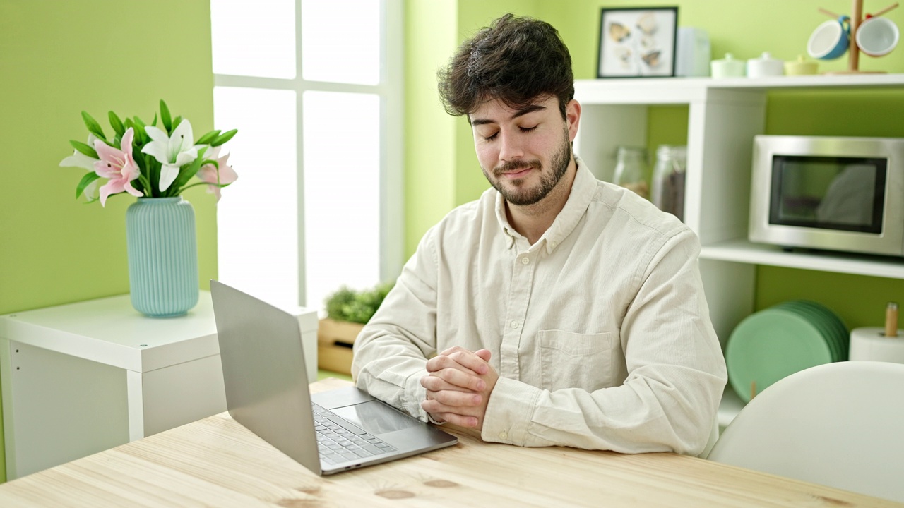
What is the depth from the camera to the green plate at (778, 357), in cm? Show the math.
Edges: (728, 381), (822, 336)
Actual size parallel to the image plane ≈ 29.9 cm
Size in pixels = √((822 - 728)² + (381 - 336)²) = 104 px
Focal length ≈ 820 px
Distance = focal length · actual size / size in pixels = 820 · 29.9 / 104 = 235.8 cm
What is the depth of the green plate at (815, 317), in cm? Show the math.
Edges: (785, 301), (847, 360)
Actual size parallel to the image plane ≈ 24.3 cm
Size in pixels = √((847 - 785)² + (360 - 301)²) = 86 px
Distance = focal length · actual size / size in pixels = 820 · 24.3 / 86 = 231.7 cm
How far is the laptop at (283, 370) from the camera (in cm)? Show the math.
Edges: (213, 280), (437, 449)
Actual size parallel to the image plane ≈ 38.1 cm
Size in pixels = √((437 - 213)² + (449 - 280)²) = 281 px
Distance = focal length · actual size / size in pixels = 820 · 38.1 / 281 = 111.2 cm
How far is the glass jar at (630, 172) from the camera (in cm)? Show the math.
Edges: (642, 147), (642, 197)
Actual size parallel to the image plane ≈ 16.0 cm
Size in pixels = 197 - 147 = 50 px
Distance = focal length · actual size / size in pixels = 820 · 16.0 / 50 = 262.4 cm
